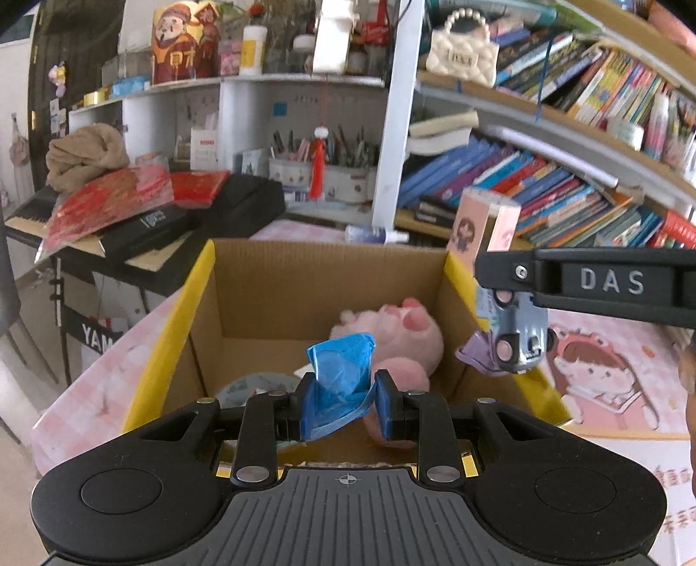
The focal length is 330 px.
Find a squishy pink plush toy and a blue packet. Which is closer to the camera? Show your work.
Squishy pink plush toy: at (409, 346), depth ≈ 26.7 cm
Blue packet: at (342, 395), depth ≈ 12.8 cm
Comparison: 12.8 < 26.7
Answer: blue packet
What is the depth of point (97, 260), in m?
0.442
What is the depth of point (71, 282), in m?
1.273
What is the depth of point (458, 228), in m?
0.394
